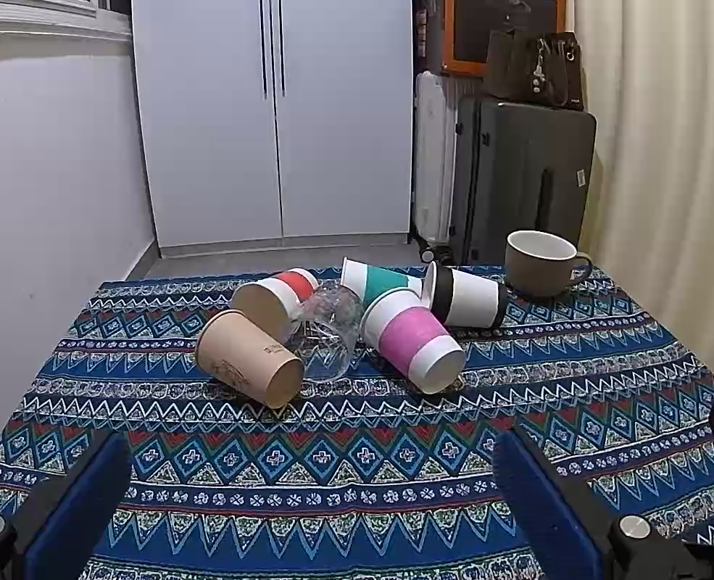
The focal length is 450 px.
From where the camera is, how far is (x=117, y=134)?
1275 mm

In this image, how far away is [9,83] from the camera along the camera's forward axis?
26.08 inches

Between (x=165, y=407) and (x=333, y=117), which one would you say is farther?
(x=333, y=117)

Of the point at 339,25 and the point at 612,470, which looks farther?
the point at 339,25

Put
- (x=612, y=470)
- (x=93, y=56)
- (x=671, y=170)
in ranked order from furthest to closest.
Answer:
(x=93, y=56) > (x=671, y=170) > (x=612, y=470)

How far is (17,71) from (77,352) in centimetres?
72.9

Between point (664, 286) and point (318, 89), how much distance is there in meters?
1.27

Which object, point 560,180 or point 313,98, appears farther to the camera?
point 313,98

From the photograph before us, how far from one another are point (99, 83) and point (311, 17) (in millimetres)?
741

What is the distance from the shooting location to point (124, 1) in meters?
1.23

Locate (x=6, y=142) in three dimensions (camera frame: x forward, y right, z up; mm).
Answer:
(685, -716, 321)

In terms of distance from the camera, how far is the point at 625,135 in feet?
3.50

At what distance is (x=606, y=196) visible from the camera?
3.923 ft

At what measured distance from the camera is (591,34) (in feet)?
3.54

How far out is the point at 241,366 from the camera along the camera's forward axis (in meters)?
0.38

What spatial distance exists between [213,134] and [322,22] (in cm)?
56.6

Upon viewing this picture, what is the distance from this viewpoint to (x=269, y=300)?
1.477 ft

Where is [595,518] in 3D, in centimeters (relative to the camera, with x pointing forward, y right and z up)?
(7.4, 5.0, -4.5)

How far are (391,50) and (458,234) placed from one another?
70.0cm

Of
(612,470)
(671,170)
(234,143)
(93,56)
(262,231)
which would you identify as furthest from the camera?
(262,231)

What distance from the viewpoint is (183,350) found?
18.44 inches

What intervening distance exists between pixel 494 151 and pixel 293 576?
3.792 feet

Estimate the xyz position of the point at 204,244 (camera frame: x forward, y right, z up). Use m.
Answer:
(1.693, -0.600, 0.183)
